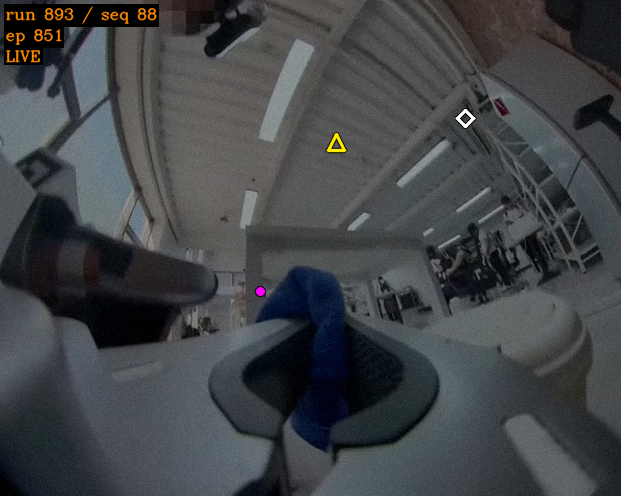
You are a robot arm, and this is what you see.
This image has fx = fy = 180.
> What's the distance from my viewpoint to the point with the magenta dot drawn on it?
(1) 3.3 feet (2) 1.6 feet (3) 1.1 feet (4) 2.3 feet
(2) 1.6 feet
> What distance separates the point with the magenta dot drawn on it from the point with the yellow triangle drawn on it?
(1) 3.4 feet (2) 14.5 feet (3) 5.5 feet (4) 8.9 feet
(4) 8.9 feet
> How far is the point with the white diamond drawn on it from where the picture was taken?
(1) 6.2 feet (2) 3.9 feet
(1) 6.2 feet
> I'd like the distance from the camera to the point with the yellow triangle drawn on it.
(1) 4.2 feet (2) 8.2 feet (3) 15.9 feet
(2) 8.2 feet
